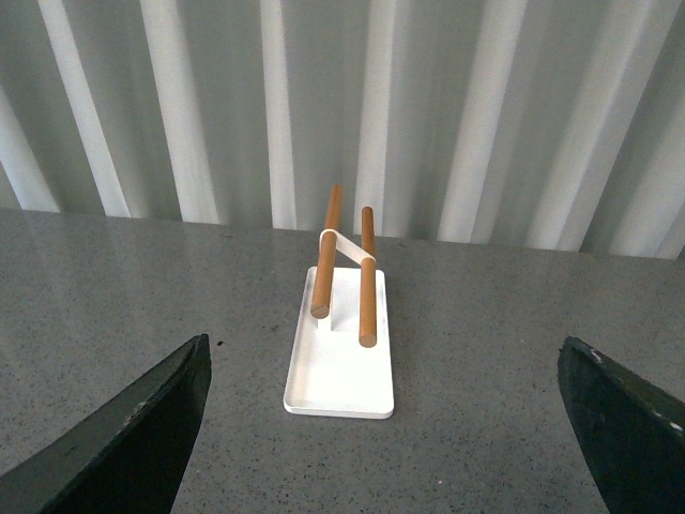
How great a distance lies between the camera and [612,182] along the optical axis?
0.68 metres

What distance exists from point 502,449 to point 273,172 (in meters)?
0.49

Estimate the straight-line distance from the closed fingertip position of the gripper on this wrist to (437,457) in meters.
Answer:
0.33

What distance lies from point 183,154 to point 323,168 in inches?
8.66

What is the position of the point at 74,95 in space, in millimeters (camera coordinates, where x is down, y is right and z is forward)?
(-247, -395, 625)

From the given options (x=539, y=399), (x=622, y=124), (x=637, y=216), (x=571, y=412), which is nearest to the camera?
(x=571, y=412)

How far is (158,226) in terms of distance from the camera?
2.364ft

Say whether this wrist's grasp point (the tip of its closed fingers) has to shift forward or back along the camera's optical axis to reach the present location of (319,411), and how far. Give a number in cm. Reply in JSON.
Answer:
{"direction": "forward", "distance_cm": 30.9}

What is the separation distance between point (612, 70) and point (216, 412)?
0.64 metres

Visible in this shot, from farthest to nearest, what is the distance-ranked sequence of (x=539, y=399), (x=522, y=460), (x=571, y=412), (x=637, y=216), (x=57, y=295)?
1. (x=637, y=216)
2. (x=57, y=295)
3. (x=539, y=399)
4. (x=522, y=460)
5. (x=571, y=412)

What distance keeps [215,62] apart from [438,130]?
339 mm

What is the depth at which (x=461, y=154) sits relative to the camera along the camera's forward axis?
642mm

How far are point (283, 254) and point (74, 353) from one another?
0.30 metres

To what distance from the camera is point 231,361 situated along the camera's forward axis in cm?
46.7

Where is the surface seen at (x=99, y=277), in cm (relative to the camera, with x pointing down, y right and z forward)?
(2.0, -33.9, 59.2)

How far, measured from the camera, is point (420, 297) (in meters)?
0.58

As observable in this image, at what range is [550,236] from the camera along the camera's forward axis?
28.09 inches

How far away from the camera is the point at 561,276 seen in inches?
25.62

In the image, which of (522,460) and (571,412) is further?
(522,460)

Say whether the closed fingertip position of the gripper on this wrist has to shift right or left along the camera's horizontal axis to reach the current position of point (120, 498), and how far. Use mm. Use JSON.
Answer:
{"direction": "left", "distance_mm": 44}

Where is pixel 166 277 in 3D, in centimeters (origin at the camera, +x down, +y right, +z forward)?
(2.0, -24.7, 59.8)

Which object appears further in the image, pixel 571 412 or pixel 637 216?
pixel 637 216

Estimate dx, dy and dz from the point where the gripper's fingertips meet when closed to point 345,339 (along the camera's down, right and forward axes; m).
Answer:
(0.069, -0.005, 0.401)

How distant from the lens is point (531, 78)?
58.3 centimetres

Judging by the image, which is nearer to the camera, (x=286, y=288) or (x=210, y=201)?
(x=286, y=288)

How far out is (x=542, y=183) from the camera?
0.69 m

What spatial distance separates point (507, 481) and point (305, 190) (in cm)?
48.4
